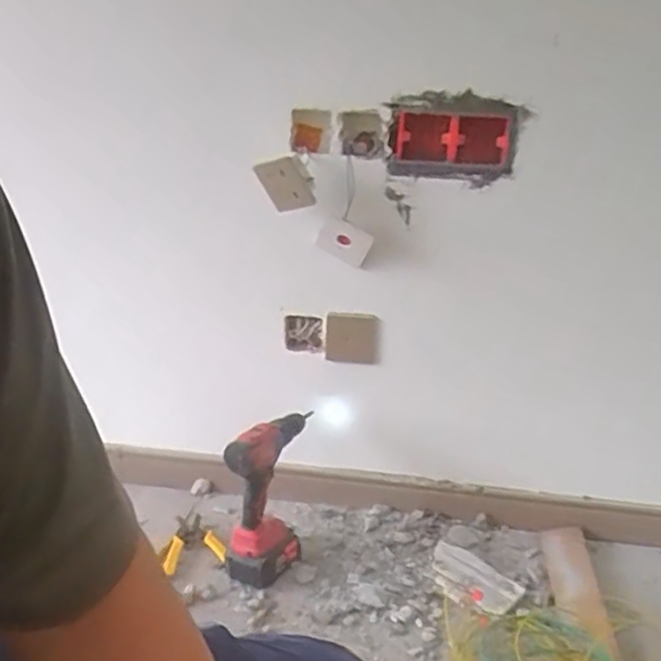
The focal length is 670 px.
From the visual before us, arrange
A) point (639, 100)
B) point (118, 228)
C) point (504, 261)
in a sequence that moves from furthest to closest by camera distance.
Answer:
point (118, 228)
point (504, 261)
point (639, 100)

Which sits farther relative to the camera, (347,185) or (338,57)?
(347,185)

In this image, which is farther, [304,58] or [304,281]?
[304,281]

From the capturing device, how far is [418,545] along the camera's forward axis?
3.862 ft

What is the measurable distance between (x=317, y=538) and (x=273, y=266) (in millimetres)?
486

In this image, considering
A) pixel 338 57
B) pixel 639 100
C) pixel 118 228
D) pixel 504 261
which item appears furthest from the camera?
pixel 118 228

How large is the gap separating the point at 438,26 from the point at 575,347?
0.632 metres

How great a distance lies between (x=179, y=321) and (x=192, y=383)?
0.408ft

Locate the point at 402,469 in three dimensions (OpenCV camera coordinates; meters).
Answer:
(0.134, 0.259, 1.247)

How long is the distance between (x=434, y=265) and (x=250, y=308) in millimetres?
351

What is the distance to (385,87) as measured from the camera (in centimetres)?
105.6

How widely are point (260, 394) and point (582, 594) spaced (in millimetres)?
636

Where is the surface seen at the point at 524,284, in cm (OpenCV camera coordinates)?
(32.9, -7.8, 113.2)

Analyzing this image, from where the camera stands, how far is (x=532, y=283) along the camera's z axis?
1.134 meters

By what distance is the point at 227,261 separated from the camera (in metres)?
1.249

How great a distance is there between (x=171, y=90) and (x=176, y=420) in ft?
2.005

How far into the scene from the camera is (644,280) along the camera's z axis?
1.088m

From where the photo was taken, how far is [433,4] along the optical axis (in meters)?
0.879

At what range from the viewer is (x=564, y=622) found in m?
0.967

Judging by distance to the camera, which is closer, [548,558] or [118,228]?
[548,558]

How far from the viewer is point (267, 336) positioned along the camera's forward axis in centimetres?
125.1

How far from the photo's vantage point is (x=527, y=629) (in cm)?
97.6

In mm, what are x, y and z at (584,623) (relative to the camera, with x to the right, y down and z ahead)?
(361, 417, 953)
